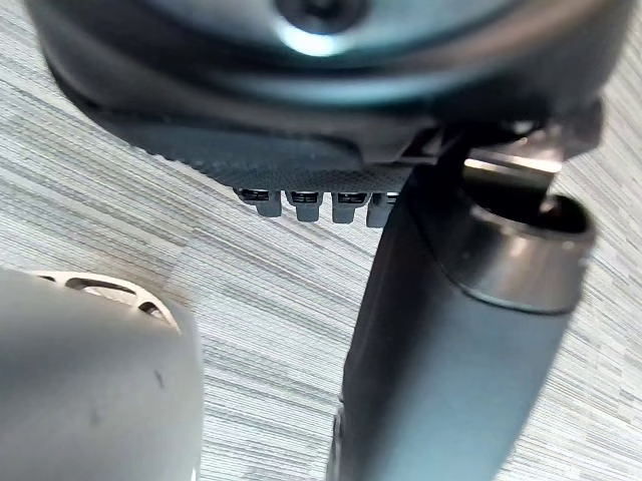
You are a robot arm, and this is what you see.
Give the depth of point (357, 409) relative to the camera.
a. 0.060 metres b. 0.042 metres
a. 0.060 metres
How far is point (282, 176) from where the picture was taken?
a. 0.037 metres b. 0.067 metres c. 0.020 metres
b. 0.067 metres
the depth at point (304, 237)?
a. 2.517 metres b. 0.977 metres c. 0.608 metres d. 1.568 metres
c. 0.608 metres
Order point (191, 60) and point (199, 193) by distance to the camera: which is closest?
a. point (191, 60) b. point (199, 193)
a. point (191, 60)
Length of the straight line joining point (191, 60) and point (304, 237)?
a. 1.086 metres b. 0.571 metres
b. 0.571 metres
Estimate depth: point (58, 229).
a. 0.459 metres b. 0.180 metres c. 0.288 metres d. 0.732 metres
a. 0.459 metres
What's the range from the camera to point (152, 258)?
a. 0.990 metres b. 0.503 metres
b. 0.503 metres
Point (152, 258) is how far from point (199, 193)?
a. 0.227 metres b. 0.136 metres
b. 0.136 metres
